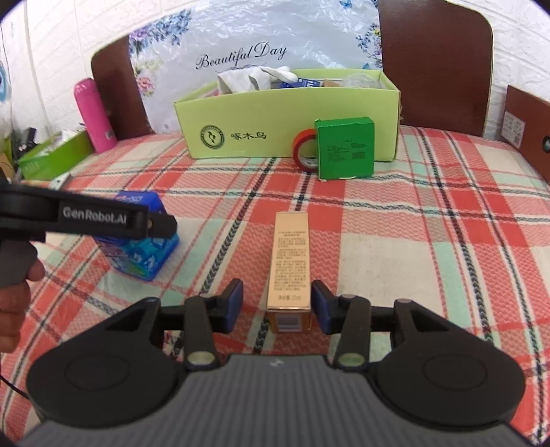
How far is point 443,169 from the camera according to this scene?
26.0cm

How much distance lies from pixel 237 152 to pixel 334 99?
14.2 cm

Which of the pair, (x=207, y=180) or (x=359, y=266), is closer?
(x=359, y=266)

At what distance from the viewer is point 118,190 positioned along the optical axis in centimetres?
31.9

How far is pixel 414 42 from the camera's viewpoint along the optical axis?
0.928 feet

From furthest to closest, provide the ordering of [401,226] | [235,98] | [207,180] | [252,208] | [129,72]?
[129,72] → [207,180] → [235,98] → [252,208] → [401,226]

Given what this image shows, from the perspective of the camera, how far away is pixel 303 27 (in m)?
0.32

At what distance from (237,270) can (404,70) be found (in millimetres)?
390

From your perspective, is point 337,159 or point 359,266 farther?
point 337,159

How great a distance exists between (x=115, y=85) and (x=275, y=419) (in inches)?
26.16

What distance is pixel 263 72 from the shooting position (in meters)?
0.32

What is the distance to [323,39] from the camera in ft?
1.06

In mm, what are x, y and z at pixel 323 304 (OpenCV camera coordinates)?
(20, 35, 103)

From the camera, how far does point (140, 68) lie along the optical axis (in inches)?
16.03

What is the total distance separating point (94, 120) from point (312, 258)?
593 millimetres

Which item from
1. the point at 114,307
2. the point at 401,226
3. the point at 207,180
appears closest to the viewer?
the point at 114,307

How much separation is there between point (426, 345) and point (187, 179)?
0.30 metres

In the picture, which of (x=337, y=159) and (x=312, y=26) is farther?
(x=312, y=26)

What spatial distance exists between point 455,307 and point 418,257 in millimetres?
52

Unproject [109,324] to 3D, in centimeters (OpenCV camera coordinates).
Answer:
(-5.4, 3.3, 6.6)

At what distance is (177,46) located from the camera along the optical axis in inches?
14.59

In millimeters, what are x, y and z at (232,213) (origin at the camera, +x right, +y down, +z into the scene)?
(-41, -9, 241)

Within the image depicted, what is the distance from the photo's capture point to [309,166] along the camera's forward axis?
28.0cm
